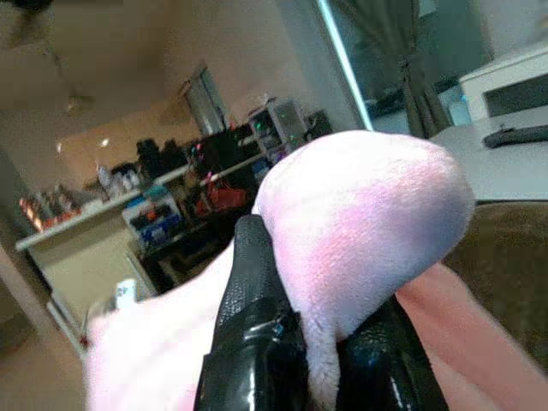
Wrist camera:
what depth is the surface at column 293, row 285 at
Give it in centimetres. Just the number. 6
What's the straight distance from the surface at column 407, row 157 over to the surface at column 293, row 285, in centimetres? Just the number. 3
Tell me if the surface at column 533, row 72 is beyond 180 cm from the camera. no
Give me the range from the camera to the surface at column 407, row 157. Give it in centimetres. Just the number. 6
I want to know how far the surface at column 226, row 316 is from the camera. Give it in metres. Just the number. 0.06
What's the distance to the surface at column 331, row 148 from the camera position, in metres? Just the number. 0.07
